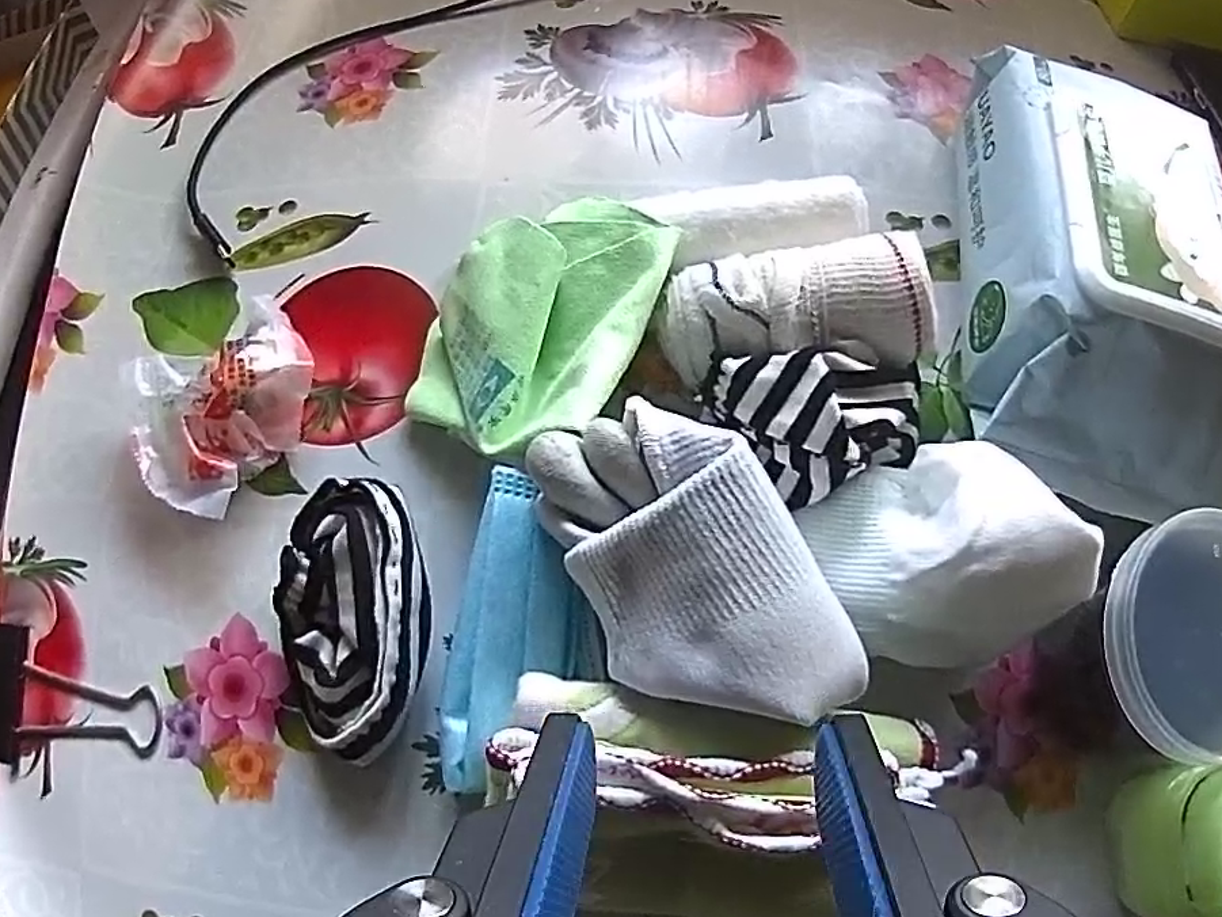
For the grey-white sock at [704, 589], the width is 51 mm.
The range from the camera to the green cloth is 235 mm.
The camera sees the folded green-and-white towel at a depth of 188 mm.
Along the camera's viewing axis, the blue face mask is 208 mm out.
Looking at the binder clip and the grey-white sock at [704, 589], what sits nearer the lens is the grey-white sock.
